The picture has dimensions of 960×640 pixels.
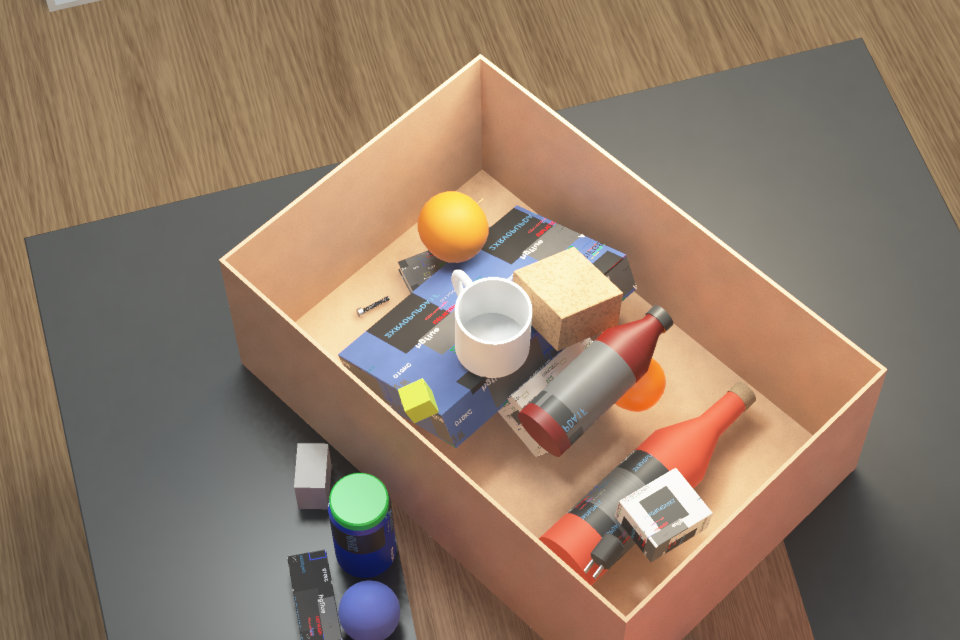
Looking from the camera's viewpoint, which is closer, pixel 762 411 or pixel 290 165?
pixel 762 411

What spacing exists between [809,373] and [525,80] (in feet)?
4.353

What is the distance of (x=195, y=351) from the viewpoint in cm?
237.4

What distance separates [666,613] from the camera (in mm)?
2047

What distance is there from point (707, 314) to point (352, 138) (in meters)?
1.197

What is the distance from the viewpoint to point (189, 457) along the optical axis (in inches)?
90.53

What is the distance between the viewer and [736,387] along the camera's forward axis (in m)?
2.277

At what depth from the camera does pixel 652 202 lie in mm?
2233

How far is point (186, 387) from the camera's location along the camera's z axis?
2348mm

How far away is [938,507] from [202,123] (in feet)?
5.212

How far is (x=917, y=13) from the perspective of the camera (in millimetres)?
3492

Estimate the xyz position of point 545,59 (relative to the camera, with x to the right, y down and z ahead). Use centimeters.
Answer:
(11.2, -44.7, 344.7)

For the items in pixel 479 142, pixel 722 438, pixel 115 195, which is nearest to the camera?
pixel 722 438

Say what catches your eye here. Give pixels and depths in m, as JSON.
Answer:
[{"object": "bottle", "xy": [636, 473], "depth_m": 2.193}]

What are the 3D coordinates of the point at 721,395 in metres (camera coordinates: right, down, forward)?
(0.280, 0.087, 2.330)

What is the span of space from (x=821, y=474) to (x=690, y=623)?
21.5 cm

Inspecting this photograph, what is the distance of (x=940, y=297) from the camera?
94.58 inches

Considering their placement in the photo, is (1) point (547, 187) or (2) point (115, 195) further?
(2) point (115, 195)
